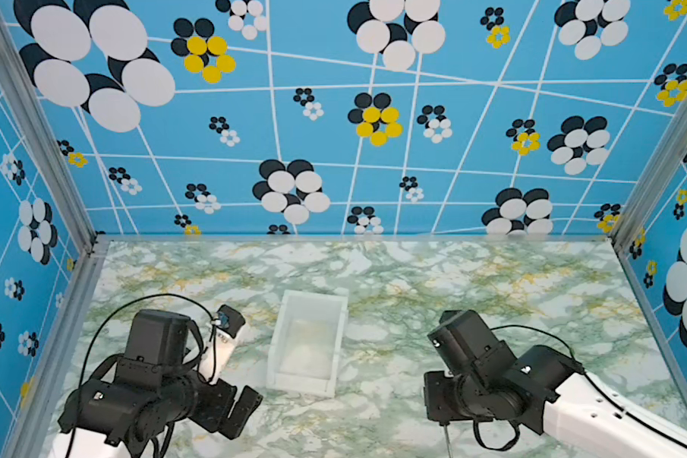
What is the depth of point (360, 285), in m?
1.142
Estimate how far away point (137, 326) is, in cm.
58.6
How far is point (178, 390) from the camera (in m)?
0.634
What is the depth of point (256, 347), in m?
1.050
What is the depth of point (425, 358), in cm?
103.3
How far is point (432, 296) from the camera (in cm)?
112.6
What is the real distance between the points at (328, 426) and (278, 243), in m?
0.439
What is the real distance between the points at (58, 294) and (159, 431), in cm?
72.7
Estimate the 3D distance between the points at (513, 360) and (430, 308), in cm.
47.2
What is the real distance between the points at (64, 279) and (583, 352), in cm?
105.9
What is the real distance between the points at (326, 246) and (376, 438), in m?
0.450
